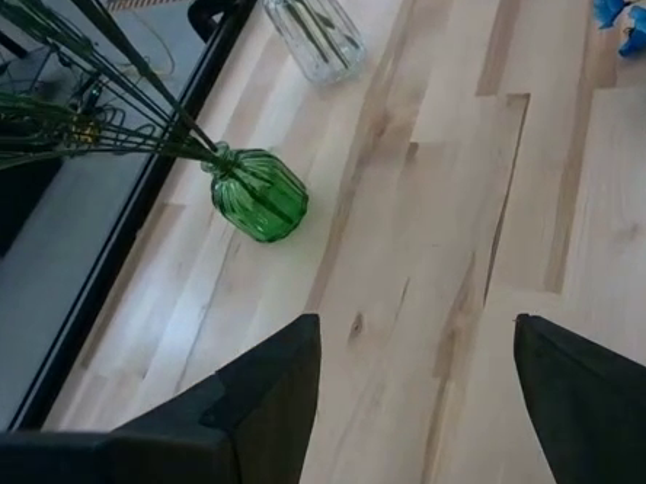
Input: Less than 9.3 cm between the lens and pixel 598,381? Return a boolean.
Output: True
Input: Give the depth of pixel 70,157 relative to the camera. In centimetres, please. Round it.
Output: 255 cm
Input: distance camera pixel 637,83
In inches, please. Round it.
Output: 12 in
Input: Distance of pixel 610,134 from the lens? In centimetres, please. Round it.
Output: 29 cm
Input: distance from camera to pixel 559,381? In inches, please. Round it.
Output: 3 in
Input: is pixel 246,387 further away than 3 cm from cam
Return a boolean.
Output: True
